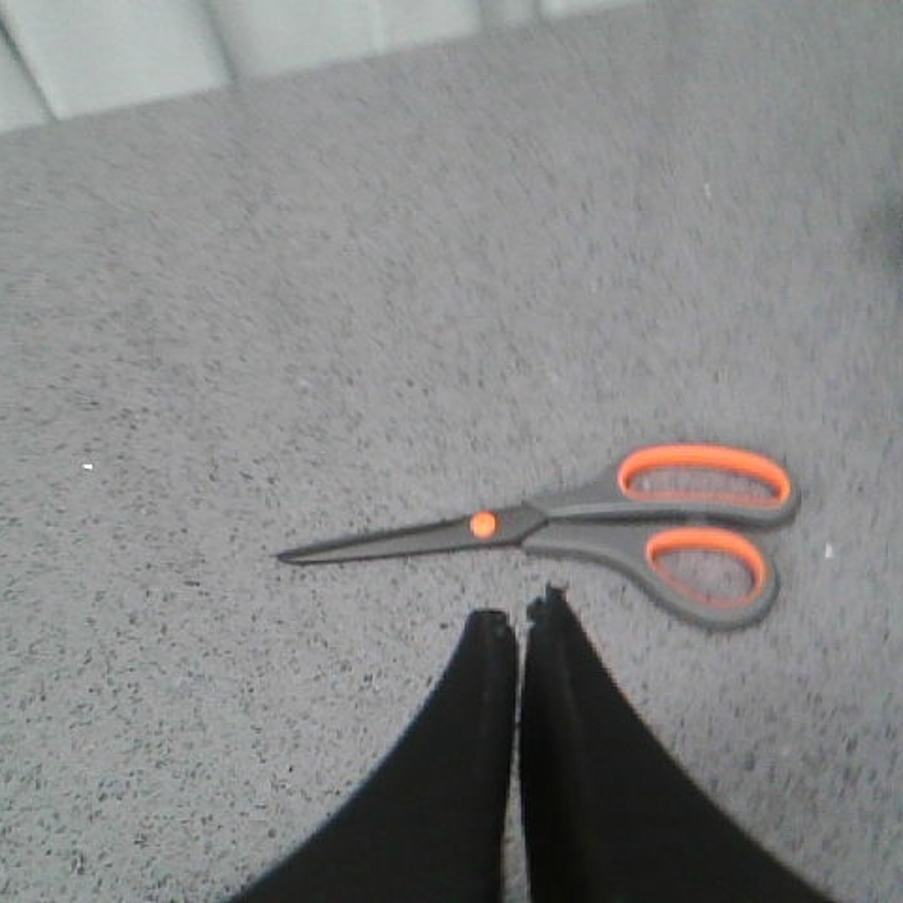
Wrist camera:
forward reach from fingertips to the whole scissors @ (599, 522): 229mm.
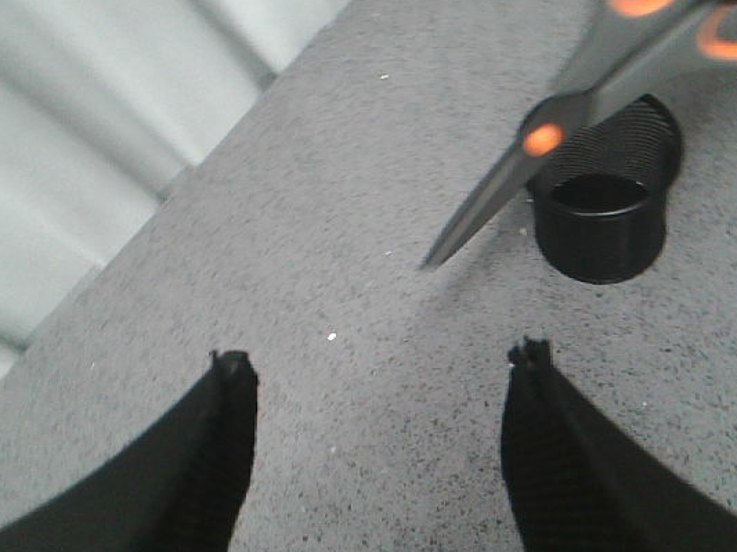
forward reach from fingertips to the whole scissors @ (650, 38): 134mm.
